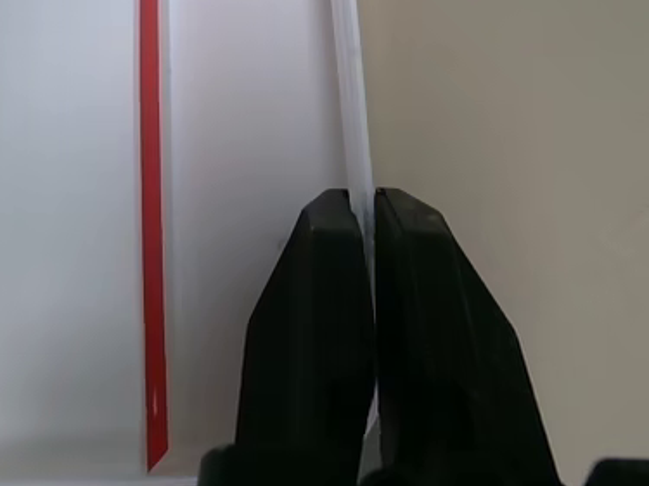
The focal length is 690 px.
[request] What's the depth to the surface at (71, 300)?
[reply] The camera is 12 cm from the surface at (71, 300).
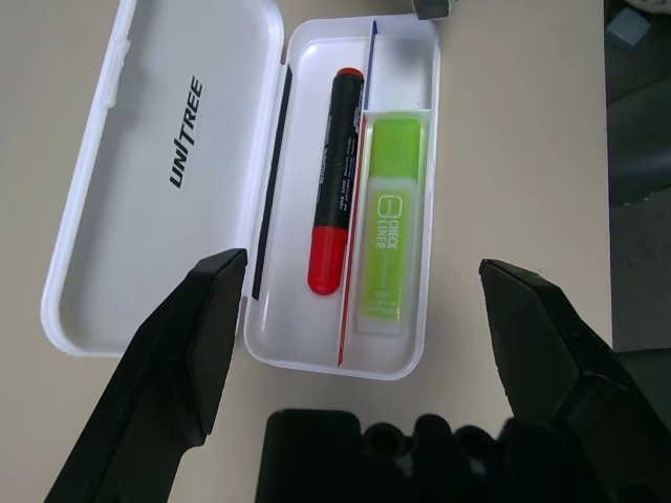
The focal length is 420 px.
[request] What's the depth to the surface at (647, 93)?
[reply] The camera is 36 cm from the surface at (647, 93).
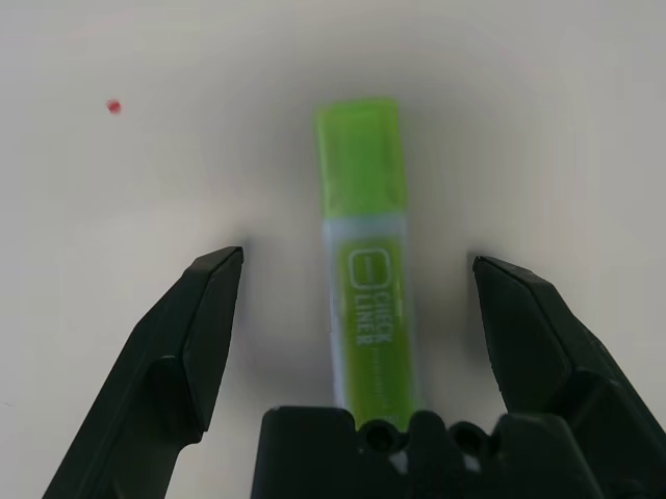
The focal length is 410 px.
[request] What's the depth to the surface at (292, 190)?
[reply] The camera is 13 cm from the surface at (292, 190).
